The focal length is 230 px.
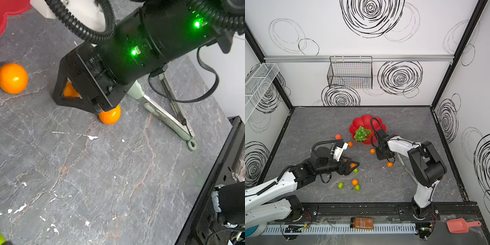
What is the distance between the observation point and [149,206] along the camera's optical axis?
0.34 m

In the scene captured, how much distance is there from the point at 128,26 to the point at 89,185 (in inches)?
7.14

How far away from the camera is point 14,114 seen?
264 millimetres

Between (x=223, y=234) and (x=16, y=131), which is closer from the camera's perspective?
(x=16, y=131)

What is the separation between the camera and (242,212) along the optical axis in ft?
1.28

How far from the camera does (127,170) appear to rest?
0.34 m

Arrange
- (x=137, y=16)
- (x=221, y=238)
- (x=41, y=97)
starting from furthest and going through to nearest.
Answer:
(x=221, y=238) → (x=41, y=97) → (x=137, y=16)

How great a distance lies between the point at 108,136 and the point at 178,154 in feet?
0.51

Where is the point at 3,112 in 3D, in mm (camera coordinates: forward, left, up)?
(257, 134, 11)

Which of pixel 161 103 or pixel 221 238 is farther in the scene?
pixel 161 103

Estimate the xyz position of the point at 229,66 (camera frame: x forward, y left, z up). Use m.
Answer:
(0.632, -0.284, 0.141)

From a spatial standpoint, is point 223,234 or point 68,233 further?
point 223,234

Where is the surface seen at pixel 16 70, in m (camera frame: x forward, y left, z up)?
(0.256, 0.119, 0.055)

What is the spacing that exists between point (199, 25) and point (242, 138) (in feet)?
1.72

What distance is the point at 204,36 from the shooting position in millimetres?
188

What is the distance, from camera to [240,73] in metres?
0.62

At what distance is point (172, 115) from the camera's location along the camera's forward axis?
1.505 ft

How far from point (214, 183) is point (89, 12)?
38.2 centimetres

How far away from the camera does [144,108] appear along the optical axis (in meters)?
0.42

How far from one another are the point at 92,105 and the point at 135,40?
0.08m

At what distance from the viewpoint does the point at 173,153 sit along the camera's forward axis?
424mm

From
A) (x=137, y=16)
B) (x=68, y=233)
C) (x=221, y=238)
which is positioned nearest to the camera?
(x=137, y=16)

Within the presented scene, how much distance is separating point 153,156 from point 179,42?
224 mm
